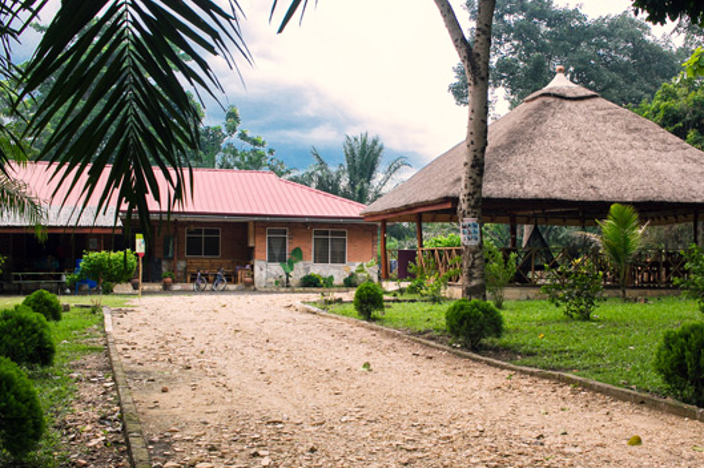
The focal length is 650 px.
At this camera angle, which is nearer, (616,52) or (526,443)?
(526,443)

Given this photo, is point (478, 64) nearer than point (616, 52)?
Yes

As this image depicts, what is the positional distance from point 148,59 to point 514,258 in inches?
568

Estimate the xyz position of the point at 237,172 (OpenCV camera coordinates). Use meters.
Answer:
(-5.21, -2.82, 29.78)

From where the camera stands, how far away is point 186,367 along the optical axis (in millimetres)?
8036

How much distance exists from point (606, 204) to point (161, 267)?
16483mm

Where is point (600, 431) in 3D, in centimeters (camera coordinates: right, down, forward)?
(199, 158, 523)

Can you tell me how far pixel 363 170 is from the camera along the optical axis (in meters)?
38.7

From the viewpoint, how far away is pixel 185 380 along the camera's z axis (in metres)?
7.20

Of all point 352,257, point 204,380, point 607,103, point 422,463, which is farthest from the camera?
point 352,257

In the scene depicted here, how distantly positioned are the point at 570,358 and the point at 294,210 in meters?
18.3

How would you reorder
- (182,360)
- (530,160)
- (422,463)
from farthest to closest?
(530,160) → (182,360) → (422,463)

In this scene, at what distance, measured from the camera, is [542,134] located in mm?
18212

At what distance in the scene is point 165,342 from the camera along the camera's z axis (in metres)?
10.2

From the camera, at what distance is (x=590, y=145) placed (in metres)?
18.0

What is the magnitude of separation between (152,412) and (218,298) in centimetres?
1420

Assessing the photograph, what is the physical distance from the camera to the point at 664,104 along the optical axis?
24.1 meters

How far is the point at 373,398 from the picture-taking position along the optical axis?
6.41 m

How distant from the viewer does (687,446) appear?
4.83 meters

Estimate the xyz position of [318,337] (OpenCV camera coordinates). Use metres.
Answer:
(-0.56, 1.73, 10.96)

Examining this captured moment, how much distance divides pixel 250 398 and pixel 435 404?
1.79 m

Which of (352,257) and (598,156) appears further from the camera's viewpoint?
(352,257)

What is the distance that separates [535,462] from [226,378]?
3.98 metres
